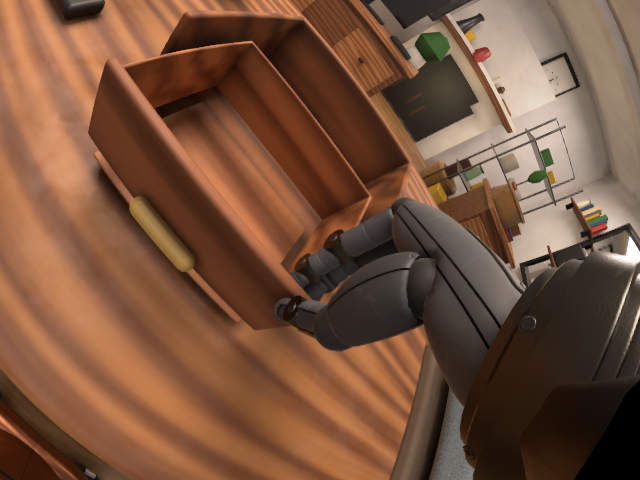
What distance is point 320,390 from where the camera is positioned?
26.4 centimetres

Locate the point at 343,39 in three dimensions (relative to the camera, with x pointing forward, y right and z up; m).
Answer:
(1.983, 0.197, 1.680)

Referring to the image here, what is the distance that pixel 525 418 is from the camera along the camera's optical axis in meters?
0.030

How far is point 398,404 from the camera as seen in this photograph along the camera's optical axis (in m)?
0.350

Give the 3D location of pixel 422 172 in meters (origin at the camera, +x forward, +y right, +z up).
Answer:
(3.418, 1.306, 0.860)

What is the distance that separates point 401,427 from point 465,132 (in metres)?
3.970

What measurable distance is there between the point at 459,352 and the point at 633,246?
3904mm

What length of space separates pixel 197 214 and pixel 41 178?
14.4 centimetres

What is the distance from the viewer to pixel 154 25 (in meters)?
0.237

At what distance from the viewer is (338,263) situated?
0.143 metres

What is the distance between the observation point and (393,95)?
11.200 ft

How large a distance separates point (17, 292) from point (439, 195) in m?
3.305

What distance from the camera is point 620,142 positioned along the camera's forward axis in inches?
80.76

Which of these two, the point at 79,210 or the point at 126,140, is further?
the point at 79,210

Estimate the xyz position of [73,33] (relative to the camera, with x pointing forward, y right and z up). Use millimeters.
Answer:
(157, -251, 211)

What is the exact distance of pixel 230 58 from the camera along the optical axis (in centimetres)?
19.6

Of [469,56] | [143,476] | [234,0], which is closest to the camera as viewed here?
[143,476]

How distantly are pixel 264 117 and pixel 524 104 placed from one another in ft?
13.346

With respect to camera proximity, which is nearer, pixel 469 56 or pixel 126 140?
pixel 126 140

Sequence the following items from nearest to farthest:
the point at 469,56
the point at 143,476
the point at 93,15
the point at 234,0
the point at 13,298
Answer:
the point at 13,298, the point at 143,476, the point at 93,15, the point at 234,0, the point at 469,56

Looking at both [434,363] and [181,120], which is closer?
[181,120]

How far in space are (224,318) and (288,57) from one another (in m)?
0.288

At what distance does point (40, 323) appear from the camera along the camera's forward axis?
0.372 feet
